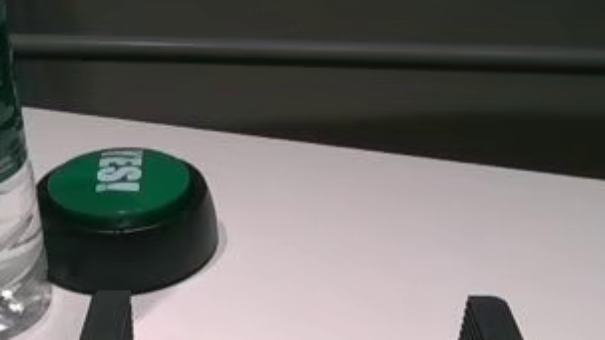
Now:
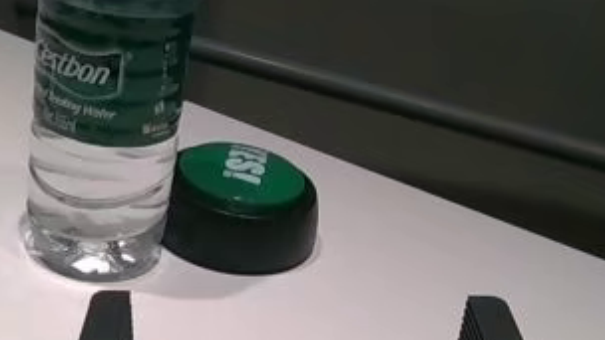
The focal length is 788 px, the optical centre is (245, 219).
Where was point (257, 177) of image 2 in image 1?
[135, 183]
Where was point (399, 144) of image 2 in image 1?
[295, 93]
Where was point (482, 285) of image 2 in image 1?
[403, 231]
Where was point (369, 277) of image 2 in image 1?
[283, 255]
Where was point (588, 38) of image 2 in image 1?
out of view
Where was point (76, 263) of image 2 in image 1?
out of view
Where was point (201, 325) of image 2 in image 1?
out of view
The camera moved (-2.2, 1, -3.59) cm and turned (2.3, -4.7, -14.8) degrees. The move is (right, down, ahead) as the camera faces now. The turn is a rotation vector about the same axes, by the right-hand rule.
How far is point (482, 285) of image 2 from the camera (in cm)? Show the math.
Same point in image 1: (403, 231)
Lens distortion: small
Without the rotation = (403, 231) rotated by (-2.3, 4.7, 14.8) degrees = (459, 312)
Shift in y = 312 - 285 = 27 px
Pixels from centre = 312 - 219 = 93 px
Depth = (focal length * move down - pixels from centre * move ahead) / shift = (788 * 1 - 93 * (-3.59)) / 27 = (788 - (-333.87)) / 27 = 1121.87 / 27 = 41.6 cm
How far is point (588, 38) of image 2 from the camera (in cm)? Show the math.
Same point in image 1: out of view, so can't triangulate
Depth ~ 87.7 cm
